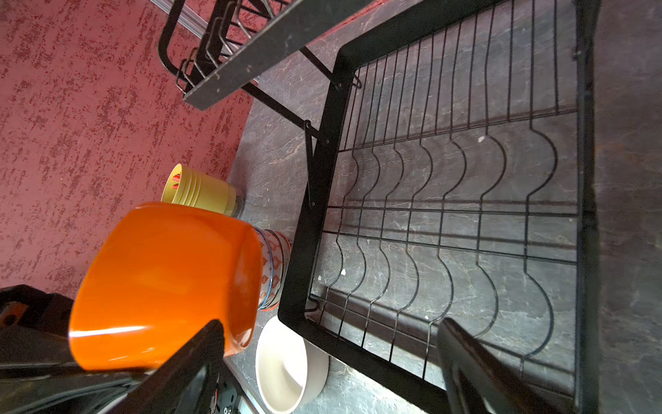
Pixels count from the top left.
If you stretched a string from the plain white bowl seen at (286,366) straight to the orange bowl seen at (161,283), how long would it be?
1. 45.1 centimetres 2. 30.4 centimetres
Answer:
2.
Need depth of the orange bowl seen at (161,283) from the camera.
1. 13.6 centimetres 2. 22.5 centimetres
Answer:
1.
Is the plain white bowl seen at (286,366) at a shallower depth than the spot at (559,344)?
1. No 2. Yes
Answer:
1.
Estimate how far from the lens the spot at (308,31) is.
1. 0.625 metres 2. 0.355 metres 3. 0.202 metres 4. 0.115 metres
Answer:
4.
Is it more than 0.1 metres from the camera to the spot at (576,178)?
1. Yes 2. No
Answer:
1.
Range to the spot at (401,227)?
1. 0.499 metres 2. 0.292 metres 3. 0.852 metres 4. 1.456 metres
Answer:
2.
